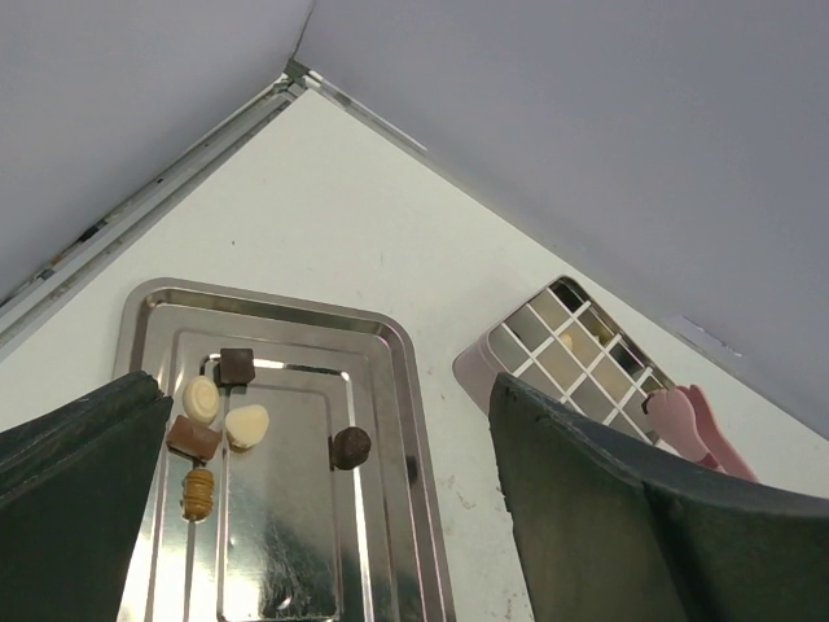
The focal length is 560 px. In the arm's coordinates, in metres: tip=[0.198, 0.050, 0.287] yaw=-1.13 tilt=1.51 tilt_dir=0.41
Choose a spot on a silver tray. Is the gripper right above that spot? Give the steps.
Silver tray: at (314, 547)
Spot straight below the gripper: (168, 573)
Gap right in the image ≈ 0.099 m
Gap up in the image ≈ 0.027 m
Image right, in the arm's axes = (cos(yaw), sin(yaw)) = (cos(-1.13), sin(-1.13)) = (0.427, -0.904)
Image up, in the arm's axes = (-sin(yaw), cos(yaw)) = (0.904, 0.427)
Move = gap right × image right + gap up × image up = 0.099 × (0.427, -0.904) + 0.027 × (0.904, 0.427) = (0.067, -0.078) m
New position = tip + move = (0.198, 0.050) + (0.067, -0.078) = (0.265, -0.028) m
Length of the move = √(0.067² + (-0.078)²) = 0.103 m
Lined up (within 0.02 m)? 0.103 ≥ 0.02, so no
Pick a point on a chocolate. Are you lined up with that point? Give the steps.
Chocolate: at (352, 443)
Spot straight below the gripper: (168, 573)
Gap right in the image ≈ 0.124 m
Gap up in the image ≈ 0.105 m
Image right, in the arm's axes = (cos(yaw), sin(yaw)) = (cos(-1.13), sin(-1.13)) = (0.427, -0.904)
Image up, in the arm's axes = (-sin(yaw), cos(yaw)) = (0.904, 0.427)
Move = gap right × image right + gap up × image up = 0.124 × (0.427, -0.904) + 0.105 × (0.904, 0.427) = (0.148, -0.067) m
New position = tip + move = (0.198, 0.050) + (0.148, -0.067) = (0.346, -0.017) m
Length of the move = √(0.148² + (-0.067)²) = 0.162 m
Lined up (within 0.02 m)? 0.162 ≥ 0.02, so no
